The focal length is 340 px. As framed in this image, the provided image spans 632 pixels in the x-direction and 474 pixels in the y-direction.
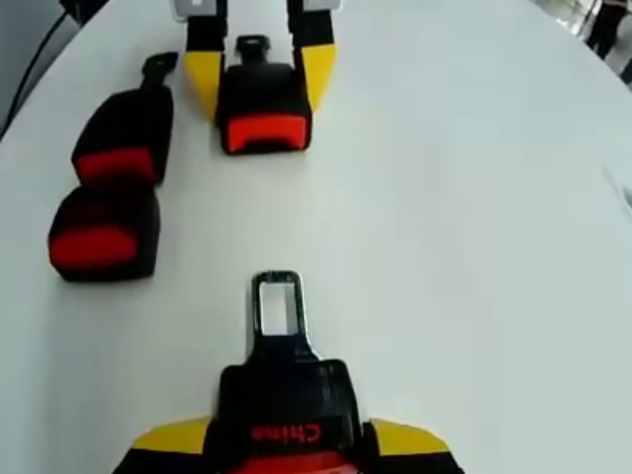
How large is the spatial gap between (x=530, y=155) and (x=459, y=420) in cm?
22.8

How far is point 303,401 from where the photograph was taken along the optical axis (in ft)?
0.353

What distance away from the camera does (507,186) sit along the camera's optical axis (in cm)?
21.8

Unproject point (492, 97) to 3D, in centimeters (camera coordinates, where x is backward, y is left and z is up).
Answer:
(-28.4, -17.8, 13.9)

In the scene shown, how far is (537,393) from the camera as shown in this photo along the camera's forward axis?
0.145 metres

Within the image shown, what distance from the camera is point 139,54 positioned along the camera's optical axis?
250 millimetres

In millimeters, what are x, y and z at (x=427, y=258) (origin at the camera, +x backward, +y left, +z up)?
(-176, -60, -11)

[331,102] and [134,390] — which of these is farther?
[331,102]

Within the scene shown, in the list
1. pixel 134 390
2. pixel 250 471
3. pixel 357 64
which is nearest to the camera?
pixel 250 471

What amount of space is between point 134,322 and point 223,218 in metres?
0.069

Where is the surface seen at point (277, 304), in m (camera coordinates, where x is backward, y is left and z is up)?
(-0.149, 0.017, -0.030)

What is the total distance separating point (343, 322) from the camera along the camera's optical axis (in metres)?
0.152

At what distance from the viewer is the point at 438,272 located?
6.80 inches

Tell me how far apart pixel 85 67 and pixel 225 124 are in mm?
205

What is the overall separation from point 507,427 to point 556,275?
10.8cm

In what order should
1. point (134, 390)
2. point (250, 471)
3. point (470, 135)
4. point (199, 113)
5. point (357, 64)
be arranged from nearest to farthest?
point (250, 471)
point (134, 390)
point (199, 113)
point (470, 135)
point (357, 64)

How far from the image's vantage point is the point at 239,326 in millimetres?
144

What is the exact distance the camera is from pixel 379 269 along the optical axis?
169 mm

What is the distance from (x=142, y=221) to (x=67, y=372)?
0.083 meters

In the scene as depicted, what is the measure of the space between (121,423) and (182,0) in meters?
0.222

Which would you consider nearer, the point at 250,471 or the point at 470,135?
the point at 250,471

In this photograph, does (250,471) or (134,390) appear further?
(134,390)

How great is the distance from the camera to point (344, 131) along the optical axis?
0.217 meters
